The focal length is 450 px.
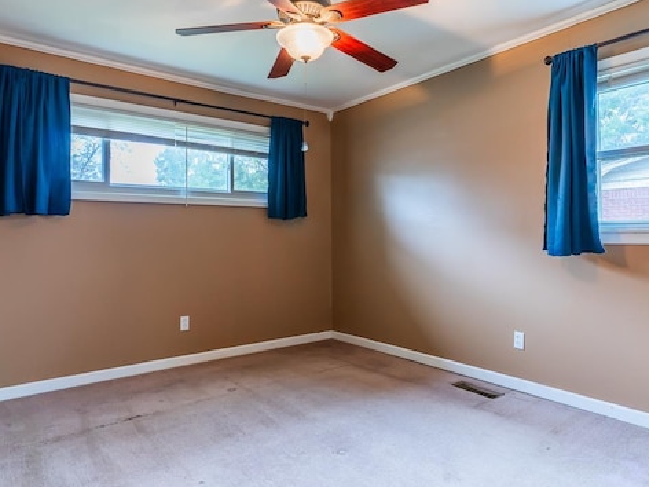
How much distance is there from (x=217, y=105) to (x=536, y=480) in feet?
12.0

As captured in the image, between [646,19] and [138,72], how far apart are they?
3.54 m

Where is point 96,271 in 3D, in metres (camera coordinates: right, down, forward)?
(-1.75, 0.22, 3.45)

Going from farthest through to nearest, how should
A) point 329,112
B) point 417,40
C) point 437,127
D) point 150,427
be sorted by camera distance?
point 329,112, point 437,127, point 417,40, point 150,427

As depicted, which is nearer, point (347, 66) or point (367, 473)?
point (367, 473)

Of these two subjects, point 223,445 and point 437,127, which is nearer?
point 223,445

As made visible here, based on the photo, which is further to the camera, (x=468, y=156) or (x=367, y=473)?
(x=468, y=156)

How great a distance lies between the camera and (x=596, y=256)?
9.07ft

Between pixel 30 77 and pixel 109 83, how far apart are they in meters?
0.54

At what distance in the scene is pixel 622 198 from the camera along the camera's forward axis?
2661 mm

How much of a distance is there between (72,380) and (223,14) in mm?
2786

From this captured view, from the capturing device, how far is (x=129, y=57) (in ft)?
11.3

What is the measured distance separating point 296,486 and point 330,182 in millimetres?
3356

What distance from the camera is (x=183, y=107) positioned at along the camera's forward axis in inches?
152

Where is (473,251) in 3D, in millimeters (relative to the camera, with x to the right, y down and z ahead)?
(1168, 59, 3475)

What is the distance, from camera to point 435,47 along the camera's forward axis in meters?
3.27

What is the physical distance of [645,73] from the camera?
2.55 meters

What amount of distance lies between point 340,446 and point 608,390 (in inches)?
67.1

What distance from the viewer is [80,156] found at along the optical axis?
339 cm

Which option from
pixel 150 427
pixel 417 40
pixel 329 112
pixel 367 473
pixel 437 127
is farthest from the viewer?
pixel 329 112

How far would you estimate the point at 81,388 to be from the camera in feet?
10.7

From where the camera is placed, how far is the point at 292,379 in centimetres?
345

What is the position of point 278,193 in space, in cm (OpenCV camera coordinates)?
(-44, -48, 431)
